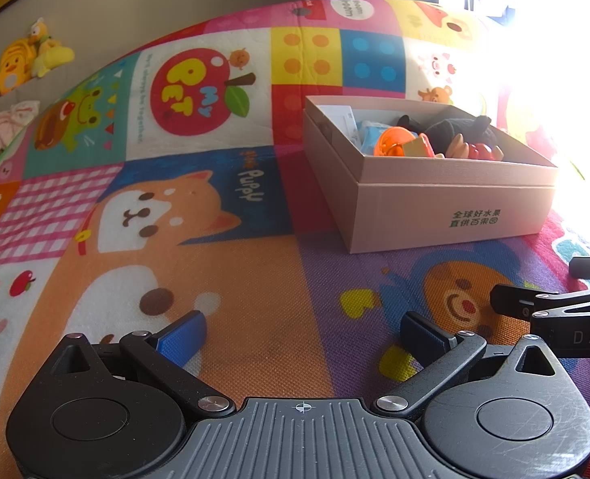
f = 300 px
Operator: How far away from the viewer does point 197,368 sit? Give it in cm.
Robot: 13.3
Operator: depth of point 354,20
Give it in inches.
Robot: 14.3
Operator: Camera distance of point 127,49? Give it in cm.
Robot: 79.1
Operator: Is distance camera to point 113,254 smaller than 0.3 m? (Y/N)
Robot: Y
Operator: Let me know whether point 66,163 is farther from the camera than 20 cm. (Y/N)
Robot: Y
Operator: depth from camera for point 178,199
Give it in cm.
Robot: 26.3
